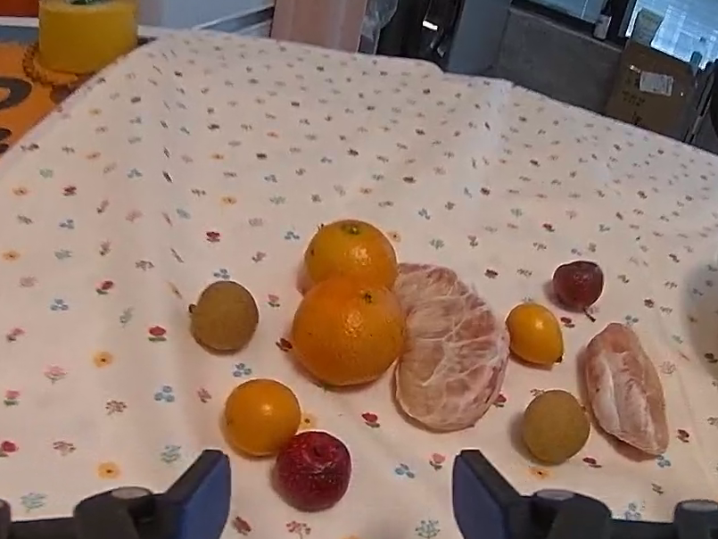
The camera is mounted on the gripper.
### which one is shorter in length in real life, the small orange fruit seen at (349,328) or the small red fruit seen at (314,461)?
small red fruit

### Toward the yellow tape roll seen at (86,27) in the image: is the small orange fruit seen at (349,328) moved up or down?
up

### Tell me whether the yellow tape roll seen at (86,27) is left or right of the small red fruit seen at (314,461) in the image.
left

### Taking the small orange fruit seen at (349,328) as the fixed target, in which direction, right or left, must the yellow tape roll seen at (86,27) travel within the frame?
right

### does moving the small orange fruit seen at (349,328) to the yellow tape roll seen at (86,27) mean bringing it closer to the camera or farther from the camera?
farther

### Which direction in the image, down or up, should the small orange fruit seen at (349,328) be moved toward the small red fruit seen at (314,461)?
down

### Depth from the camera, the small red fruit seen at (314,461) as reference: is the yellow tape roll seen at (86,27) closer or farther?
farther

